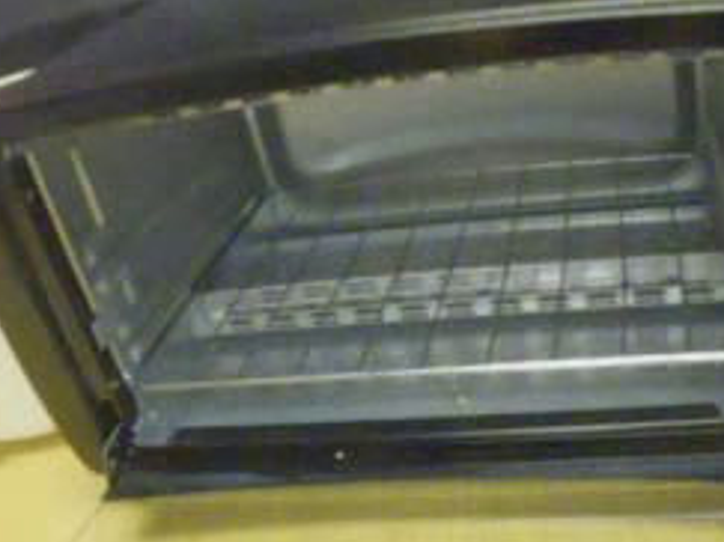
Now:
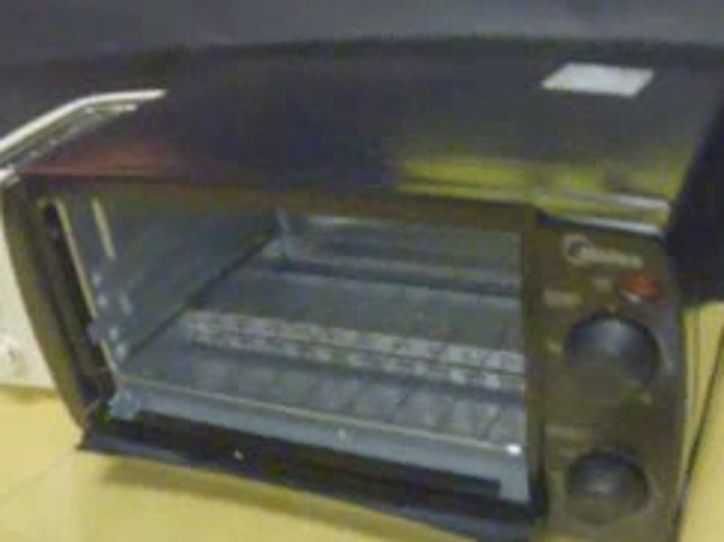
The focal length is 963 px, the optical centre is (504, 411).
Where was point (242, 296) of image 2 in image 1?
[257, 270]
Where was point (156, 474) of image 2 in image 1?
[220, 511]
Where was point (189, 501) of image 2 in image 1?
[280, 535]
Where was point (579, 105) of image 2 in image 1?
out of view
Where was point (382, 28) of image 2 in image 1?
out of view
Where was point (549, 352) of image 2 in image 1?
out of view
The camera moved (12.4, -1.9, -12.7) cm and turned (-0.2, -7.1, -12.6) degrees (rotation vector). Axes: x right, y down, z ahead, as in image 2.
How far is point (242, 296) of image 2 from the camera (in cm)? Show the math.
Match in image 1: (257, 270)
Lens distortion: too large to triangulate
Estimated depth ≈ 59.1 cm
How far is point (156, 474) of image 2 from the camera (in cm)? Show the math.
Match in image 1: (220, 511)
Lens distortion: too large to triangulate
Estimated depth ≈ 52.6 cm
